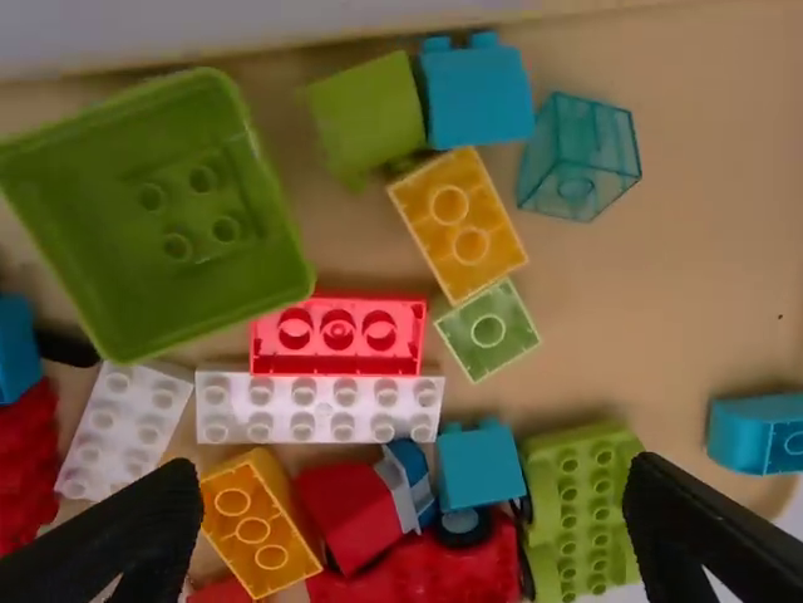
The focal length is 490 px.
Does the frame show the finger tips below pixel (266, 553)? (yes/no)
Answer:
no
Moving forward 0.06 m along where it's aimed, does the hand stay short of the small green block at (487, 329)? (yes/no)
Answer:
yes
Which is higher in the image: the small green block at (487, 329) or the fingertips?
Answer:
the small green block at (487, 329)
